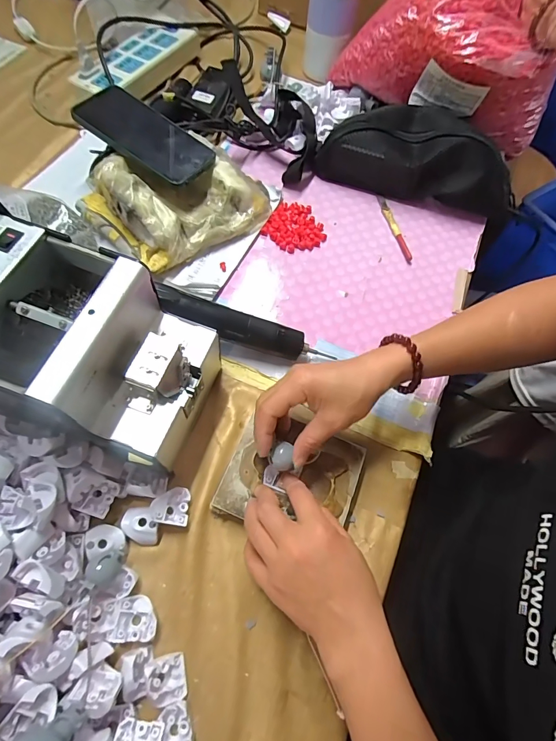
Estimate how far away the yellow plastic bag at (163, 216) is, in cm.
48.0
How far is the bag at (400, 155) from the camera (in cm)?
52.4
